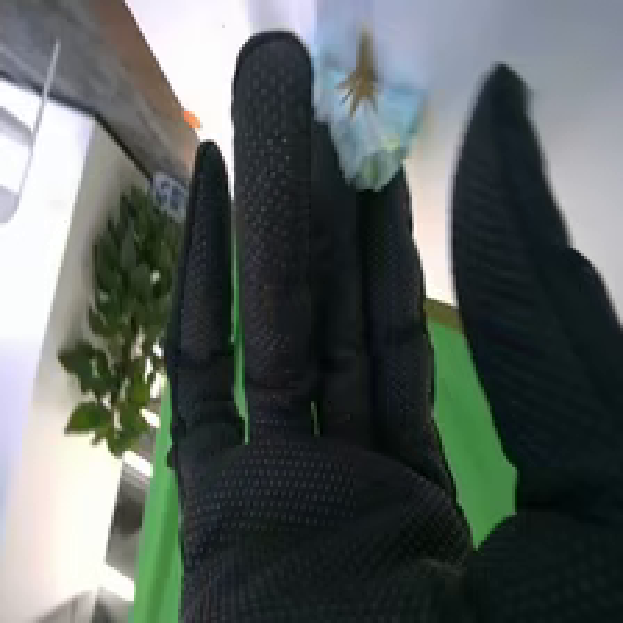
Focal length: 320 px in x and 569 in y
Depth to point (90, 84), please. Depth: 7.0 ft.
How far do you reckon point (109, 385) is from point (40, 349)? Somewhere around 1.6 ft.
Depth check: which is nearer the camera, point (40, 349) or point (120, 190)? Point (40, 349), it seems.
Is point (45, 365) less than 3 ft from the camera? Nope
